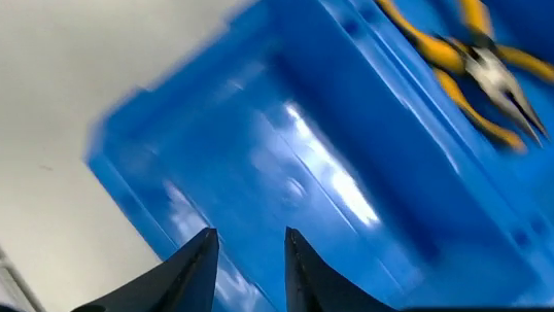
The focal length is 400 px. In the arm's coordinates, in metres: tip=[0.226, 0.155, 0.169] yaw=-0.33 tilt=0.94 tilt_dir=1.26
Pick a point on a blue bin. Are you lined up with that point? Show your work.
Blue bin: pixel (310, 123)
Where the gripper would land if it went straight down: (264, 225)
Offset right in the picture ≈ 0.035 m
Offset up in the picture ≈ 0.077 m
Picture right, in the arm's axes = (cos(yaw), sin(yaw)) = (cos(-0.33), sin(-0.33)) = (0.946, -0.324)
Picture up, in the arm's axes = (-sin(yaw), cos(yaw)) = (0.324, 0.946)
Move = offset right × picture right + offset up × picture up = 0.035 × (0.946, -0.324) + 0.077 × (0.324, 0.946) = (0.058, 0.062) m
Goal = tip + move = (0.226, 0.155) + (0.058, 0.062) = (0.284, 0.217) m
Length of the move = √(0.058² + 0.062²) = 0.085 m
Lined up (within 0.02 m)? 0.085 ≥ 0.02, so no
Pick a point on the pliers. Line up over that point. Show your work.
Pliers: pixel (479, 59)
Where the gripper would land if it went straight down: (264, 225)
Offset right in the picture ≈ 0.148 m
Offset up in the picture ≈ 0.116 m
Picture right, in the arm's axes = (cos(yaw), sin(yaw)) = (cos(-0.33), sin(-0.33)) = (0.946, -0.324)
Picture up, in the arm's axes = (-sin(yaw), cos(yaw)) = (0.324, 0.946)
Move = offset right × picture right + offset up × picture up = 0.148 × (0.946, -0.324) + 0.116 × (0.324, 0.946) = (0.178, 0.062) m
Goal = tip + move = (0.226, 0.155) + (0.178, 0.062) = (0.404, 0.217) m
Length of the move = √(0.178² + 0.062²) = 0.188 m
Lined up before moving (within 0.02 m)? 0.188 ≥ 0.02, so no
